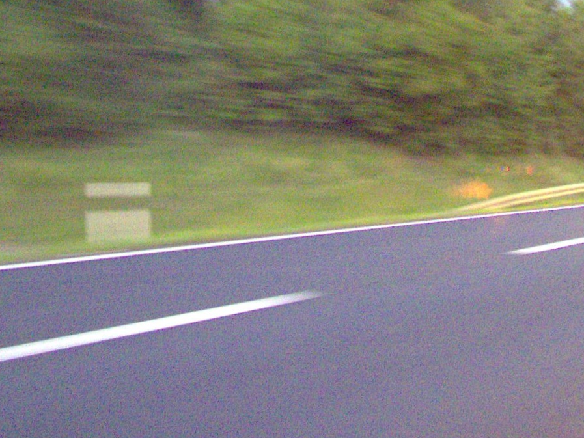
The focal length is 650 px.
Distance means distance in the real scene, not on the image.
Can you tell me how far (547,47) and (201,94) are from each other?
2710cm

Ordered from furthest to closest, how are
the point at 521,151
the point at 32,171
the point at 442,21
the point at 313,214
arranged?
1. the point at 521,151
2. the point at 442,21
3. the point at 313,214
4. the point at 32,171

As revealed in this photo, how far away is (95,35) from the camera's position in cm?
1785

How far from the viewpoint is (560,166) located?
109 feet

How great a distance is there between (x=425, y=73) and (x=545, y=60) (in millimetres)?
14937

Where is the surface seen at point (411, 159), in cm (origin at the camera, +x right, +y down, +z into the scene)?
(450, -224, 2558)

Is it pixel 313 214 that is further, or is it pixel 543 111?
pixel 543 111

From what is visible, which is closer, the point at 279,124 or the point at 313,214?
the point at 313,214

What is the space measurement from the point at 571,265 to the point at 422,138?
17245mm

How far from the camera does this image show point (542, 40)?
127 ft

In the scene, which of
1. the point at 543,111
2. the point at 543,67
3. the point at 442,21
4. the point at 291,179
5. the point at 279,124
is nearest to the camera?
the point at 291,179

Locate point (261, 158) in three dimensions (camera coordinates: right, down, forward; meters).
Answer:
(-0.91, -1.70, 18.86)

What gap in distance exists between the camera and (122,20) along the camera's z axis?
18490 millimetres

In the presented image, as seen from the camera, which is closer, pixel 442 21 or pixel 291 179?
pixel 291 179

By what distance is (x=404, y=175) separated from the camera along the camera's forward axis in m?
23.3

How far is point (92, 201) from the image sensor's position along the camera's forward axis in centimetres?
1377

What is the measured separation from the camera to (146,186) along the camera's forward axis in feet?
49.4

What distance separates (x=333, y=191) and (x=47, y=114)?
8610 mm

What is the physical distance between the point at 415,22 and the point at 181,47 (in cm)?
1153

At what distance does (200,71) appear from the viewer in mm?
19496

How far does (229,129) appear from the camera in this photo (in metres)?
20.1

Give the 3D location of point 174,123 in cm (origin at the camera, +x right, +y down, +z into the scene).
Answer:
(-347, -271, 1878)

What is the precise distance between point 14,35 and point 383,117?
1394 centimetres
